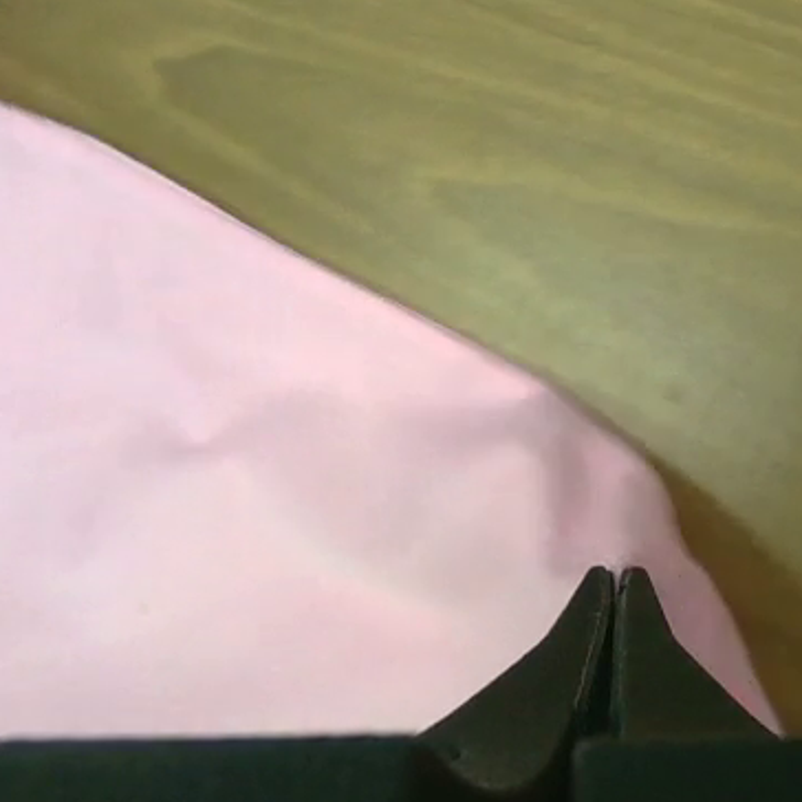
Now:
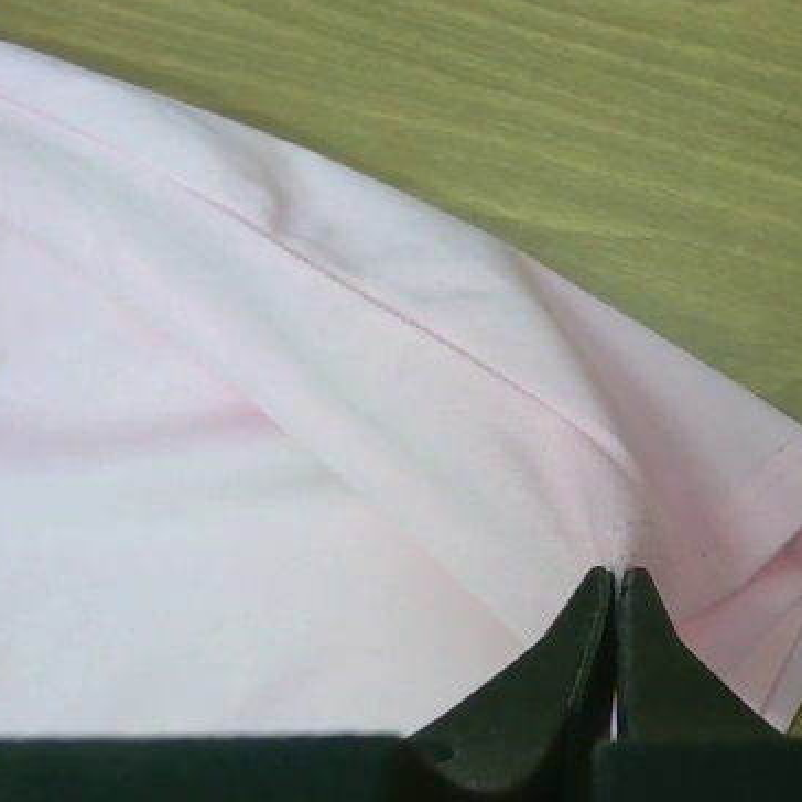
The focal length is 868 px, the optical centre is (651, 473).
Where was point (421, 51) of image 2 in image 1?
out of view
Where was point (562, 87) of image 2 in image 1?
[664, 45]
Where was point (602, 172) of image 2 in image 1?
[708, 151]
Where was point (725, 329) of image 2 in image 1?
out of view
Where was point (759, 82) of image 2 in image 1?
out of view
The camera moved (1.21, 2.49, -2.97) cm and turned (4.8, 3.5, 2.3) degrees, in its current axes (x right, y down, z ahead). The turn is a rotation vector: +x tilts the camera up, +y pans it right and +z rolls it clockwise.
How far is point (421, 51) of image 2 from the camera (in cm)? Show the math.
Match in image 1: out of view, so can't triangulate
Depth ~ 26.4 cm
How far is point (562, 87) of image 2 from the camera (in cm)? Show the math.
Match in image 1: (664, 45)
Lens distortion: small
Without the rotation = (664, 45) rotated by (-4.8, -3.5, -2.3) degrees = (596, 132)
Shift in y = 132 - 87 = 45 px
Pixels from centre = 132 - 473 = -341 px
Depth = (focal length * move down - pixels from centre * move ahead) / shift = (868 * 2.49 - (-341) * (-2.97)) / 45 = (2161.32 - 1012.77) / 45 = 1148.55 / 45 = 25.5 cm
